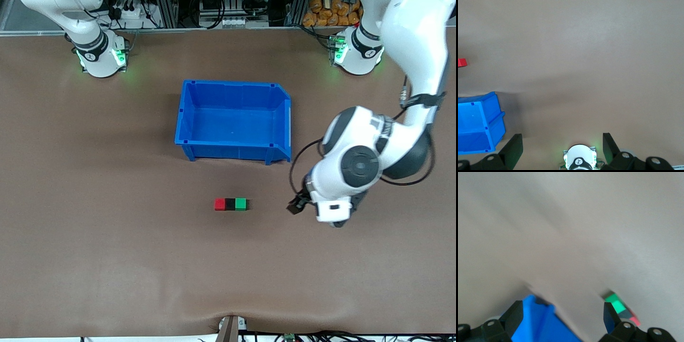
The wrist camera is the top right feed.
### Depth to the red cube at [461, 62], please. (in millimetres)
Its depth is about 645 millimetres.

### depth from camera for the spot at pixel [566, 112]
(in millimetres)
I'd estimate 728 millimetres.

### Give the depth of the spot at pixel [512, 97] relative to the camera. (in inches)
Close to 28.2 inches.

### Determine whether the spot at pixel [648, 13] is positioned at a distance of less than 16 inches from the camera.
Nope

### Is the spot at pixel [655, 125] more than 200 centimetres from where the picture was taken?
Nope

